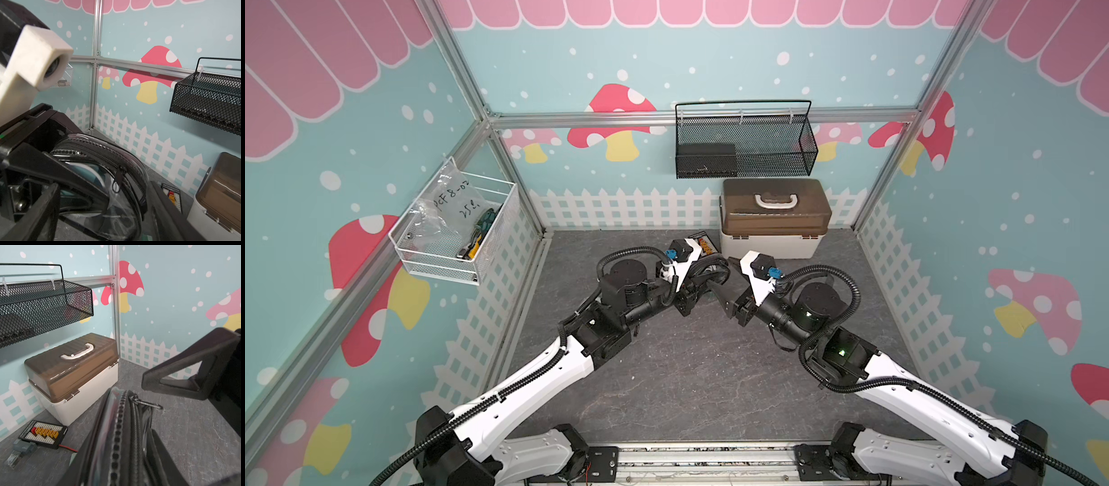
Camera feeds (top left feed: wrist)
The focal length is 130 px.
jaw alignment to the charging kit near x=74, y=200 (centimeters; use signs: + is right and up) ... -2.1, -1.3
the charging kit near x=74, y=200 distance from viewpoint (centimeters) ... 10.4
